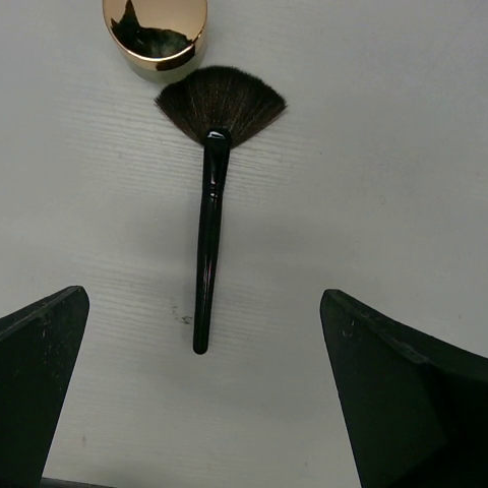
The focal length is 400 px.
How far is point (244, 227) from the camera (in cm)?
26.7
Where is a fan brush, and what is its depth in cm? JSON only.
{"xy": [207, 234], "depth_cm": 25.9}
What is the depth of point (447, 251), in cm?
27.5
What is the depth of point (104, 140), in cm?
25.6
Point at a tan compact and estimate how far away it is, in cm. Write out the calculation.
Position in the image: (154, 36)
Endpoints: (114, 41), (205, 41)
Span in the image = 205 - 114 = 91 px
True span ≈ 5.0 cm
Depth = focal length * true span / span in the image = 400 * 5.0 / 91 = 22.0 cm
